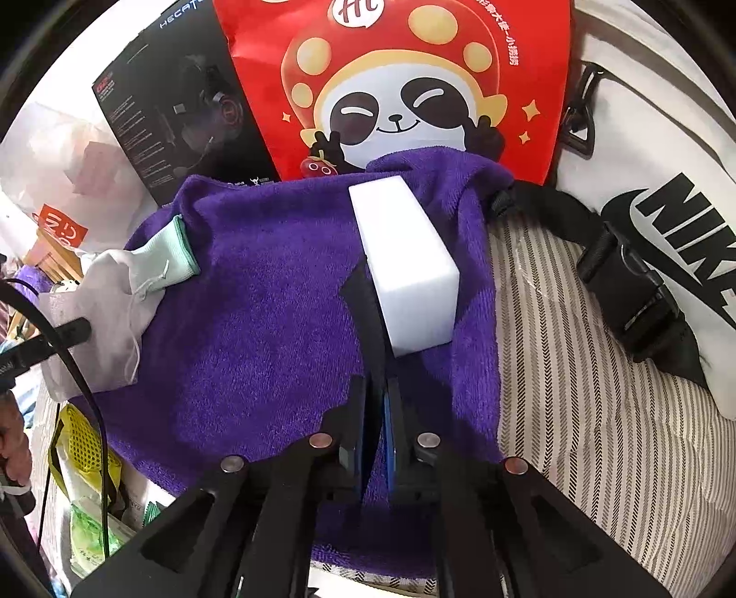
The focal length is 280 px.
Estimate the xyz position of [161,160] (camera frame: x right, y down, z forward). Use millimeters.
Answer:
(-238, -170, 215)

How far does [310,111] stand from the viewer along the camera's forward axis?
162 mm

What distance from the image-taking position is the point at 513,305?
0.494 feet

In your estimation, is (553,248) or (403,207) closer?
(403,207)

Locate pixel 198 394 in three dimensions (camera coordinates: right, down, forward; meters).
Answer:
(-0.108, 0.050, 0.145)

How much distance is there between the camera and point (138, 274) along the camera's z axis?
17.1 centimetres

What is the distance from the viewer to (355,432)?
8.1 centimetres

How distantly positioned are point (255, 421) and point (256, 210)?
0.524 ft

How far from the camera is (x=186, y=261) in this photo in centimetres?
19.3

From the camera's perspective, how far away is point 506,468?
0.207 feet

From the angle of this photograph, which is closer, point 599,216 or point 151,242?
point 599,216

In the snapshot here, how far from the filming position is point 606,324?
5.21 inches

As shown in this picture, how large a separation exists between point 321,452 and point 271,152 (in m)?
0.233

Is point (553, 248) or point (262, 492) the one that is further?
point (553, 248)

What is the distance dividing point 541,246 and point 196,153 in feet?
1.053

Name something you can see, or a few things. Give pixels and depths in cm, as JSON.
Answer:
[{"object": "striped quilted bed", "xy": [588, 391], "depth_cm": 11.5}, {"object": "fuzzy purple towel", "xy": [258, 313], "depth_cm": 16.9}, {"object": "smooth white rectangular sponge block", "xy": [405, 267], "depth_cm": 10.1}]

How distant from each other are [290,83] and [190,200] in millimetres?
140

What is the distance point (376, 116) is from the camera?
0.513ft
